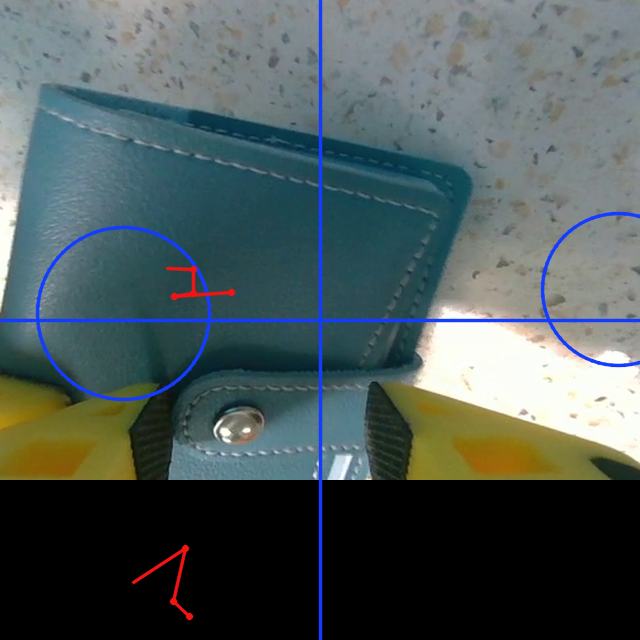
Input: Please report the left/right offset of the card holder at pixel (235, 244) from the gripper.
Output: Left: 0.2 inches.
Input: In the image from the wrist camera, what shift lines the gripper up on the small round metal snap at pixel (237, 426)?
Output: Left: 0.2 inches, down: 0.1 inches.
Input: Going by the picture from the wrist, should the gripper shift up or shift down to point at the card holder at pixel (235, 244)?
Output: Up.
